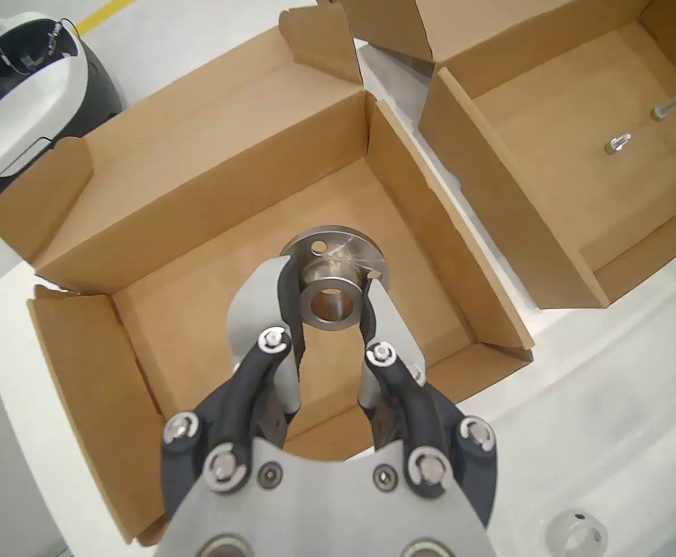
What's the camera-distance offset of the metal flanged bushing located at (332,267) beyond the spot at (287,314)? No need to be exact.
1 in
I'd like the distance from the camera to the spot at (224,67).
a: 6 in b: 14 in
b
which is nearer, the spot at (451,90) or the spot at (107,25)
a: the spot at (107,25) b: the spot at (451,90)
b
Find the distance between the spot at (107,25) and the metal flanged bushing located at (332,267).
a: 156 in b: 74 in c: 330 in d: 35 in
b
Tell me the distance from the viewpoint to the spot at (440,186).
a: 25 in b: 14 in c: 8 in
c
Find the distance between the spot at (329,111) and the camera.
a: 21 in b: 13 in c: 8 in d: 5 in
c
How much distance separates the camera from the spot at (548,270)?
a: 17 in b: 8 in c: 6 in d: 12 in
b
